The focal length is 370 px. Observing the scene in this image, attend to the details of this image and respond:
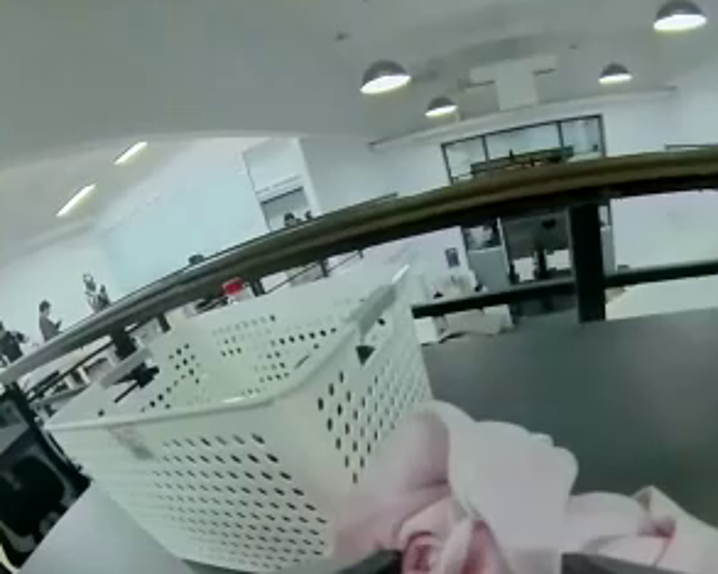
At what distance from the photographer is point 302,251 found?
2.790 ft

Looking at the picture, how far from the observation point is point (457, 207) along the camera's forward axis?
2.271 ft

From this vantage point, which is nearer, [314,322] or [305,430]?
[305,430]

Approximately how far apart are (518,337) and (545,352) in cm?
8.0

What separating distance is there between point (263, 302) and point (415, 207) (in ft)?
1.23

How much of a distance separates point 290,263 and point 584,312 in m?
0.65

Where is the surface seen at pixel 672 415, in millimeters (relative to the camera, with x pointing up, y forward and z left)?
(-130, 289, -336)

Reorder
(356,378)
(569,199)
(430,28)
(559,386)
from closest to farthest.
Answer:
1. (356,378)
2. (559,386)
3. (569,199)
4. (430,28)

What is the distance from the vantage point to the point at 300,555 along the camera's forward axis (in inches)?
10.33

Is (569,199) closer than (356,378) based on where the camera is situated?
No

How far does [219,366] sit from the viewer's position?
550mm

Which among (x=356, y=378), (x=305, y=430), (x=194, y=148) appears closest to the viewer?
(x=305, y=430)

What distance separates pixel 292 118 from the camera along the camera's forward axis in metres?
4.68

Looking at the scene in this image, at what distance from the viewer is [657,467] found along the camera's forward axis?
0.24 meters

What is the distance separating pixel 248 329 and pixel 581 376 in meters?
0.46

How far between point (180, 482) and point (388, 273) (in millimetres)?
279

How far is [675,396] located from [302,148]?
570.1cm

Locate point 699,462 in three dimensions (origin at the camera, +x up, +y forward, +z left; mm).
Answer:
(-155, 221, -310)

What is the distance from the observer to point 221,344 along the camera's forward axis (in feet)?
1.76

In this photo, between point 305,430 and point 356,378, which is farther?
point 356,378

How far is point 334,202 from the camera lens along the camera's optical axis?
19.759ft

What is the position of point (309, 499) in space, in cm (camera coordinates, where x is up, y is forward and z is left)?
(-13.2, 22.1, 3.8)

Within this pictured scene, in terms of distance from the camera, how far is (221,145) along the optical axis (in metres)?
5.56
